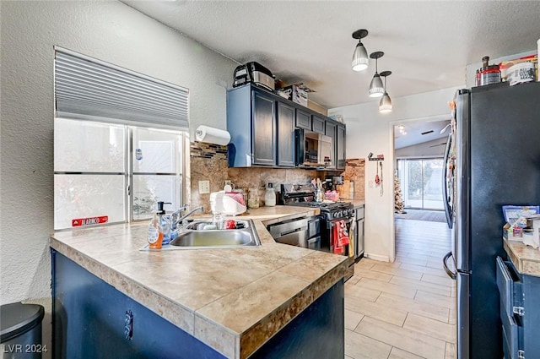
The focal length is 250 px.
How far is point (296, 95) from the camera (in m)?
3.14
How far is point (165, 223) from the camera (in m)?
1.35
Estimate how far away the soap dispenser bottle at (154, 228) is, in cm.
124.6
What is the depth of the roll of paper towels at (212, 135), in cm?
229.5
